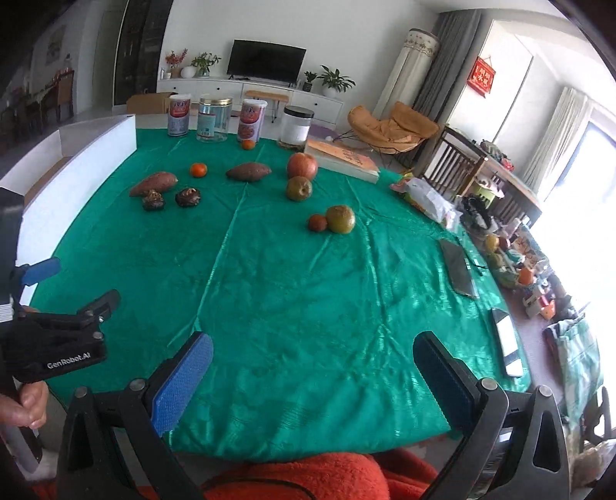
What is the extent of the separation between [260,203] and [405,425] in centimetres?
40.6

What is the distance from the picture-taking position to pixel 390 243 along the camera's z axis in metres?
0.437

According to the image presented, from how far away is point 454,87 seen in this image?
62.61 inches

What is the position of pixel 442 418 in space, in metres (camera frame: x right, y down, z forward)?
(0.174, 0.205, 0.229)

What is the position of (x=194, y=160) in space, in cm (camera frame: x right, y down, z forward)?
(-26.5, -23.5, 45.3)

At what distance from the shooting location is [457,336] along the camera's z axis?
0.328 metres

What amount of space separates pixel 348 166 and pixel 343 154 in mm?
60

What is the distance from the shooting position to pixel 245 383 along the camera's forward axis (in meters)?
0.211

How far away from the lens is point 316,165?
1.557 feet

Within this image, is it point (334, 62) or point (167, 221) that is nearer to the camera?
point (167, 221)

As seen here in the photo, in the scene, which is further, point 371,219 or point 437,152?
point 437,152

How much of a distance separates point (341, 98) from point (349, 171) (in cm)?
252.6

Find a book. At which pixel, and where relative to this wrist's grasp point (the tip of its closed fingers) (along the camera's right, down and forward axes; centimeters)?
(343,159), offset (8.2, -31.1, 44.9)

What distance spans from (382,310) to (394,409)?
5.59 inches

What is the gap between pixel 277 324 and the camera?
26.7 centimetres

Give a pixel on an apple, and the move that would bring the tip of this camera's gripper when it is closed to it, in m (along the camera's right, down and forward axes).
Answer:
(302,166), offset (-0.019, -0.236, 0.327)

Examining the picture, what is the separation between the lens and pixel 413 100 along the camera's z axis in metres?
2.080

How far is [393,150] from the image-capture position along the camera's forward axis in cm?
175.1

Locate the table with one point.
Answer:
(308,307)

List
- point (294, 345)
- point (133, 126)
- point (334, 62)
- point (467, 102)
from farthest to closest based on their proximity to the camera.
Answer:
point (334, 62) > point (467, 102) > point (133, 126) > point (294, 345)
